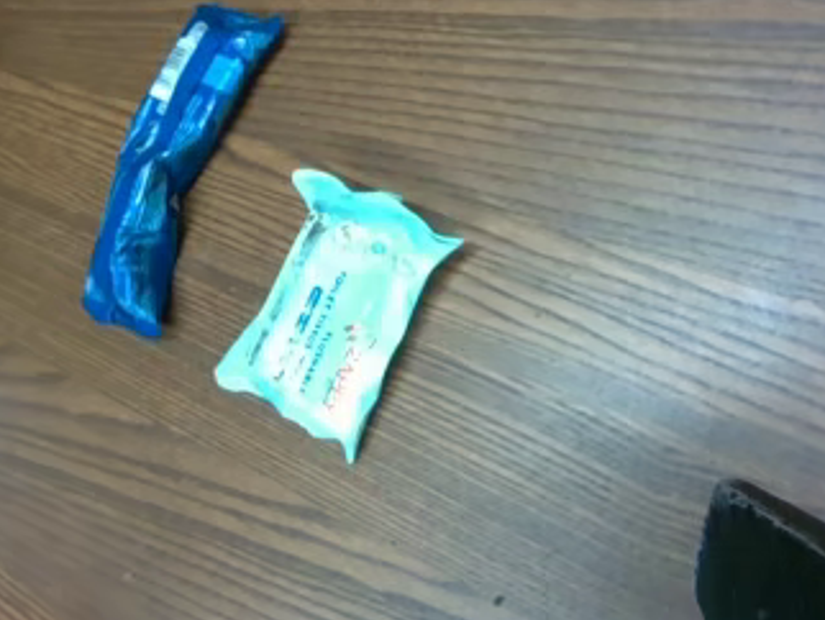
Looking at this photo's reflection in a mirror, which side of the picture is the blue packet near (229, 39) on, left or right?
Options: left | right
right

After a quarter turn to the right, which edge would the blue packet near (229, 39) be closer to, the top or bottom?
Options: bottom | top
top

